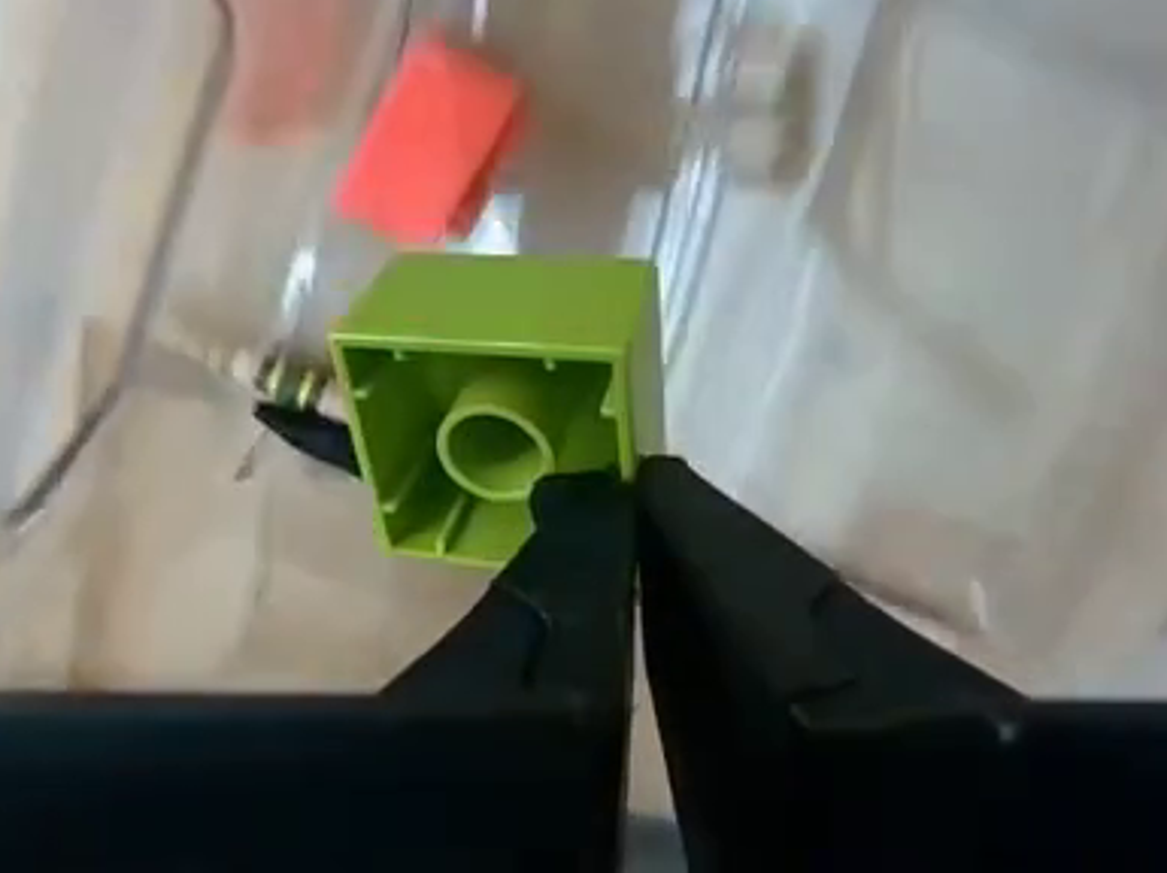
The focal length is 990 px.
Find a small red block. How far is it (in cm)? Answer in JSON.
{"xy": [444, 125], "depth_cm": 18.8}
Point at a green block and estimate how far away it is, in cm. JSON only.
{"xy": [498, 368], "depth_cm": 10.7}
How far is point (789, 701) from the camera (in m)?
0.058
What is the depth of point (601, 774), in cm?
3.6
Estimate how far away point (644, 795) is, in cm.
25.1
